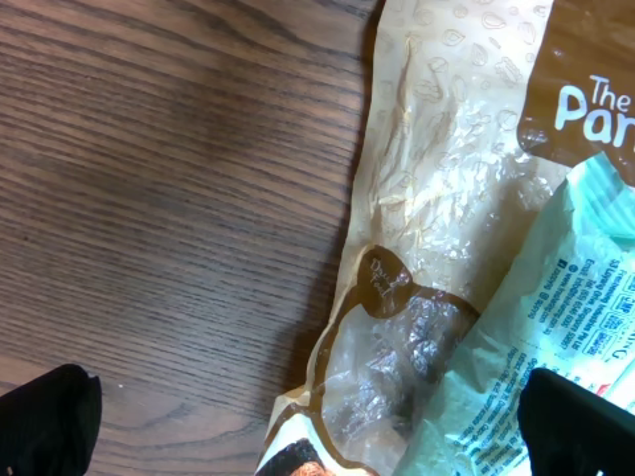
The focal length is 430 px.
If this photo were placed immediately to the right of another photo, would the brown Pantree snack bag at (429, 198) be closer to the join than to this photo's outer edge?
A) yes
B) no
B
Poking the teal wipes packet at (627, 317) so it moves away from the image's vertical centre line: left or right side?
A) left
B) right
A
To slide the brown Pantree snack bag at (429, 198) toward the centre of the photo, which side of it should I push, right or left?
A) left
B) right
B
